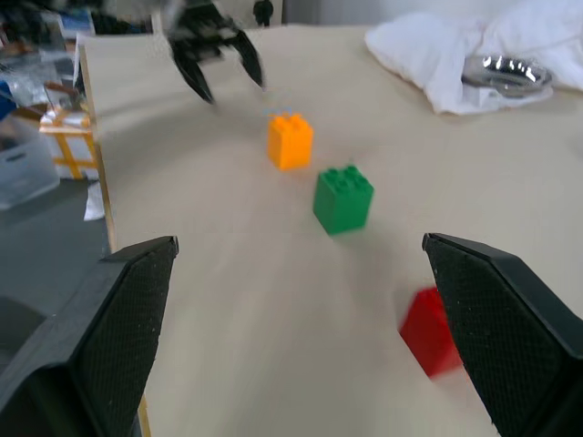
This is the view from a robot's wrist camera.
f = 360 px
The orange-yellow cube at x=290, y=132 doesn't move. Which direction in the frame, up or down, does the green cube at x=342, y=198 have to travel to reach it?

Up

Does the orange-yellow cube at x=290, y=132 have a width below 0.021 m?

Nope

